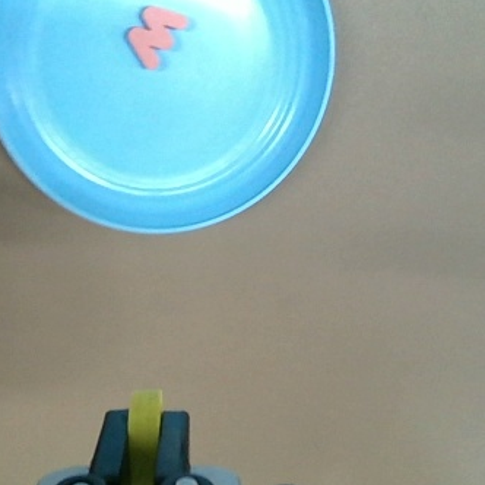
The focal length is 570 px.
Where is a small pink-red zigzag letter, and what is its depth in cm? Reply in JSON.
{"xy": [154, 37], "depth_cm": 32.1}
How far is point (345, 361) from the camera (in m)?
0.453
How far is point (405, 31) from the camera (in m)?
0.345
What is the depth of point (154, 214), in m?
0.360
